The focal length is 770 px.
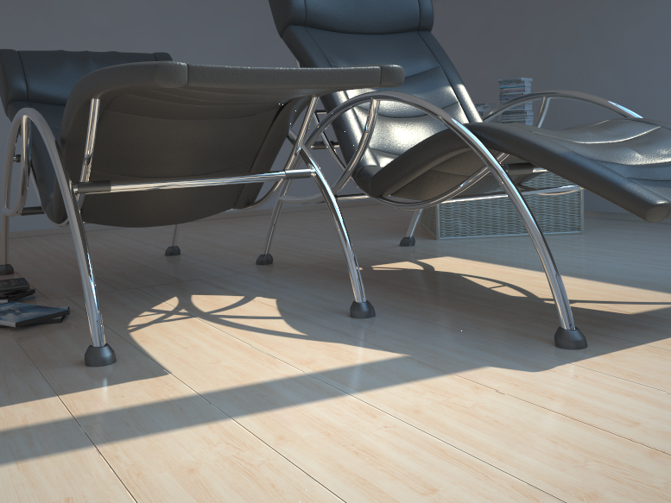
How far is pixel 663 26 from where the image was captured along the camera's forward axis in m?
3.99

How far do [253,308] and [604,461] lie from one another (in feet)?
4.61

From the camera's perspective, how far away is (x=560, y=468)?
1186mm

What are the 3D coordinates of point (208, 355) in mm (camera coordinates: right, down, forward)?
(-314, 258, 1901)

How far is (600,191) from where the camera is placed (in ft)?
5.91

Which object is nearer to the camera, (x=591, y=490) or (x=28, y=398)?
(x=591, y=490)

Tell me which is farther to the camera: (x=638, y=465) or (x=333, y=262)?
(x=333, y=262)

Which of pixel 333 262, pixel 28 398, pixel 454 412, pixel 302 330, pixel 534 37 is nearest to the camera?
pixel 454 412

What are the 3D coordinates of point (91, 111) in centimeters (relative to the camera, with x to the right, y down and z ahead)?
(-62, -36, 194)

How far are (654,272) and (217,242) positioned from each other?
228cm

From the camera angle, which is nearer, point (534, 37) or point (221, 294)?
point (221, 294)

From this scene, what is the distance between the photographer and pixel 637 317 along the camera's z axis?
6.92 ft

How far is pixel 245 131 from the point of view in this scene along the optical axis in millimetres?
2350

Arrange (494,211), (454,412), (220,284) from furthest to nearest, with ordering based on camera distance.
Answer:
(494,211) > (220,284) > (454,412)

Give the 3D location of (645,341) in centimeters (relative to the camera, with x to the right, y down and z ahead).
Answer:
(75, 22, 187)

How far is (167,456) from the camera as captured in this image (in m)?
1.29

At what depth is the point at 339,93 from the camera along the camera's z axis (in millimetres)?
2813

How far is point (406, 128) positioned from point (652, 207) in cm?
135

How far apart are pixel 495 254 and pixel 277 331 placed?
149 centimetres

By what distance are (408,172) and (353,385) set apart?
96 cm

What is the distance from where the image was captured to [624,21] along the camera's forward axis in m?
4.19

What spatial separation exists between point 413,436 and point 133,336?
1.05m

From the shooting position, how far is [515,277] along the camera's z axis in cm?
276
